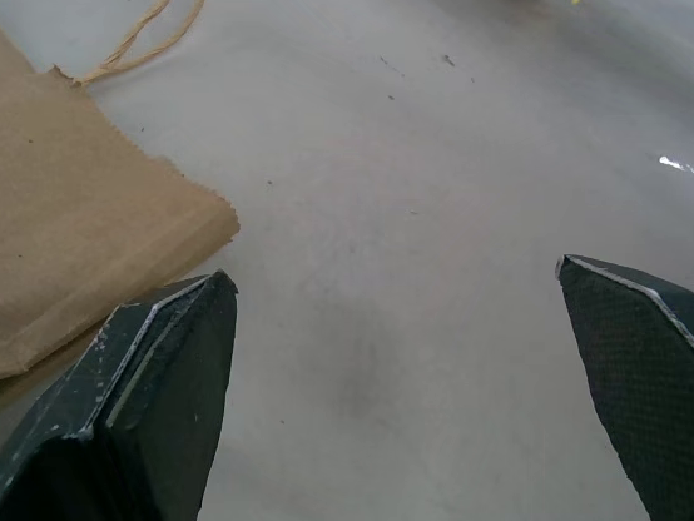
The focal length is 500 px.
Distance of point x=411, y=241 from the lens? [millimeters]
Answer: It's roughly 168 millimeters from the lens.
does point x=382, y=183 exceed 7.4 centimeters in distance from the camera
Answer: Yes.
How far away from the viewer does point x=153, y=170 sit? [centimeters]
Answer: About 13.6 centimeters.
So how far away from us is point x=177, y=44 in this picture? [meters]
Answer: Maybe 0.184 meters.
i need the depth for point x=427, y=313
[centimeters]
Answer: It's about 15.4 centimeters away.
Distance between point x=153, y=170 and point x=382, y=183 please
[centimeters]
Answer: roughly 8.0 centimeters
